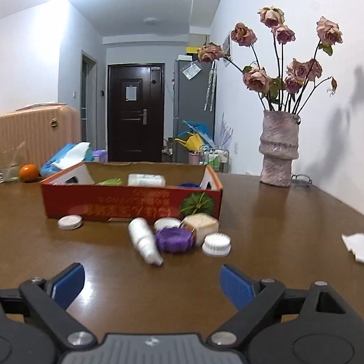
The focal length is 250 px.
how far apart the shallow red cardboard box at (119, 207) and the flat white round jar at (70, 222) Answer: About 3.6 inches
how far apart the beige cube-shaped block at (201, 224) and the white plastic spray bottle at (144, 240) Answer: About 3.6 inches
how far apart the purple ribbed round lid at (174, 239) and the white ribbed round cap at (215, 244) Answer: About 2.3 inches
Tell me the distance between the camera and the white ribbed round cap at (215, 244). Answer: About 13.1 inches
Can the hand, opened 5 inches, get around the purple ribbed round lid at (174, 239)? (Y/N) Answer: Y
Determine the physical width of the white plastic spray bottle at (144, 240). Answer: About 1.2 inches
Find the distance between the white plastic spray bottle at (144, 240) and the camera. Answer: About 12.9 inches
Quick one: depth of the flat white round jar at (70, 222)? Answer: About 16.1 inches
